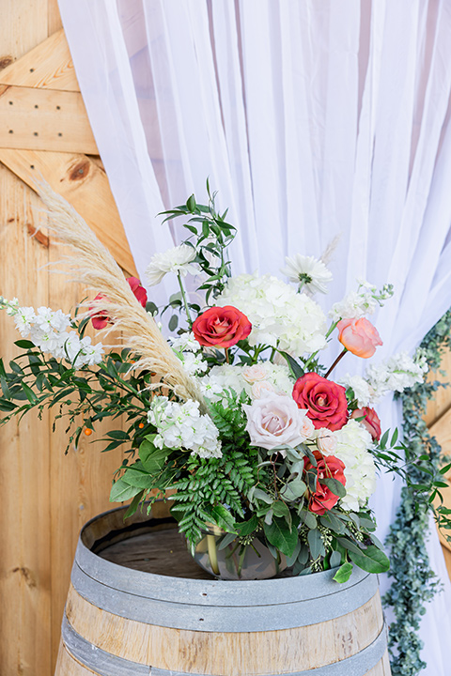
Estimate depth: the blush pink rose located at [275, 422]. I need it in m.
1.39 meters
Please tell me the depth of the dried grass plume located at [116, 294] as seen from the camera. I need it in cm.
136 centimeters
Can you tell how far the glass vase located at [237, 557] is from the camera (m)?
1.57 meters
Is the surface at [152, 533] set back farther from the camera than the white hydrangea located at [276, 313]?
Yes
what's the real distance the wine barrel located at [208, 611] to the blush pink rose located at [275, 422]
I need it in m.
0.36 meters
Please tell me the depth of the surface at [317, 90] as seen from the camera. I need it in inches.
81 inches
